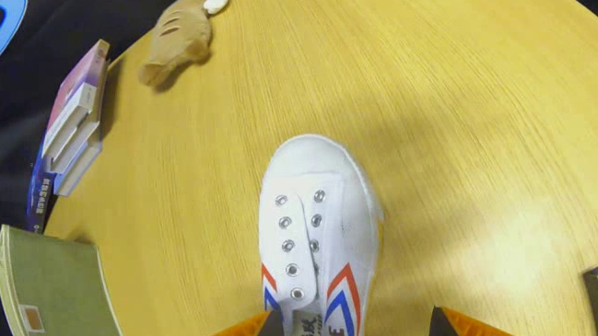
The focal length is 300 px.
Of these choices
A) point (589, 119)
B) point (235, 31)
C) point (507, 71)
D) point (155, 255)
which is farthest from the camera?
point (235, 31)

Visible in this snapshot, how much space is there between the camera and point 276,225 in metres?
0.212

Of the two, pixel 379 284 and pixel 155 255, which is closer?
pixel 379 284

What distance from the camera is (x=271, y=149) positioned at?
0.292 meters

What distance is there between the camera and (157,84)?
16.08 inches

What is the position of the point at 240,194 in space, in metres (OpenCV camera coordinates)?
(-0.057, 0.028, 0.289)

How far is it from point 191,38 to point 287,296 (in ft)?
1.323

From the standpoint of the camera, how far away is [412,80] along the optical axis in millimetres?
251

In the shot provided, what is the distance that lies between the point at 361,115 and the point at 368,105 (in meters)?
0.013

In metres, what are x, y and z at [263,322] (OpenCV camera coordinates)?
(-0.021, 0.086, 0.130)

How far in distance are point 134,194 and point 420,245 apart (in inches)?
14.26

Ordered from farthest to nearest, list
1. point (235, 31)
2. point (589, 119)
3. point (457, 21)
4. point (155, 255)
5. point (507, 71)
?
point (235, 31), point (155, 255), point (457, 21), point (507, 71), point (589, 119)

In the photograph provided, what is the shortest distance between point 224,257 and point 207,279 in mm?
36

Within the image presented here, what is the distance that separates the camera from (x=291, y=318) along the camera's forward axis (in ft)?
0.607

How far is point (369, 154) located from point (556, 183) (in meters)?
0.157

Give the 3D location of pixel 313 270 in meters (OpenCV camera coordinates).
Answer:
(0.008, 0.077, 0.189)

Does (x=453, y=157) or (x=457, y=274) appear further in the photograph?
(x=453, y=157)

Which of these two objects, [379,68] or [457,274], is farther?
[379,68]

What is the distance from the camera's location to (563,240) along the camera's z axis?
153 millimetres

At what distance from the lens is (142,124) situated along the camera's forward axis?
0.422 metres

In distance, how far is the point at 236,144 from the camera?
12.38 inches

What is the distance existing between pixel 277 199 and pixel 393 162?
0.098 meters

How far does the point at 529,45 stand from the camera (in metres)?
0.208
